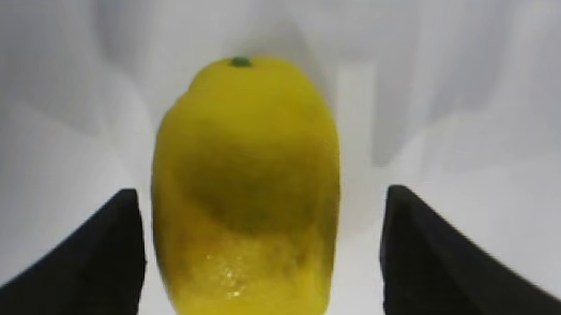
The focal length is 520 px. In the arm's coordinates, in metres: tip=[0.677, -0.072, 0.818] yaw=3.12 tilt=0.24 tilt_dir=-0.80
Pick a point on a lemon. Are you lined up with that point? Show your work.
Lemon: pixel (245, 203)
Where the gripper would land: (258, 223)
Offset right in the image ≈ -0.002 m
Offset up in the image ≈ 0.008 m
Image right, in the arm's axes = (cos(yaw), sin(yaw)) = (cos(3.12), sin(3.12)) = (-1.000, 0.022)
Image up, in the arm's axes = (-sin(yaw), cos(yaw)) = (-0.022, -1.000)
Move = offset right * image right + offset up * image up = -0.002 * (-1.000, 0.022) + 0.008 * (-0.022, -1.000) = (0.002, -0.008) m
Goal = tip + move = (0.677, -0.072) + (0.002, -0.008) = (0.679, -0.080) m
Distance to move = sqrt(0.002^2 + (-0.008)^2) = 0.008 m
Lined up (within 0.02 m)? 0.008 < 0.02, so yes
